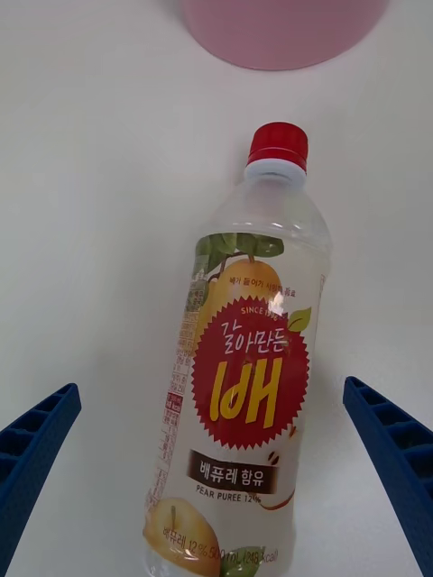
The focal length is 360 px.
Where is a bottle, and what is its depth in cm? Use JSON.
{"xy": [232, 429], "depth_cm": 13.4}
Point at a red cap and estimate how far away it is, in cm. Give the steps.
Location: (283, 141)
Endpoints: (252, 141), (308, 148)
Span in pixels = √((308 − 252)² + (148 − 141)²) = 56 px
Actual span ≈ 2.9 cm
Distance = focal length × actual span / span in pixels = 360 × 2.9 / 56 = 18.6 cm
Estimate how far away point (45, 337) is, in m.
0.22
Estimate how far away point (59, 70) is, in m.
0.27
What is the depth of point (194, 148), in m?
0.24
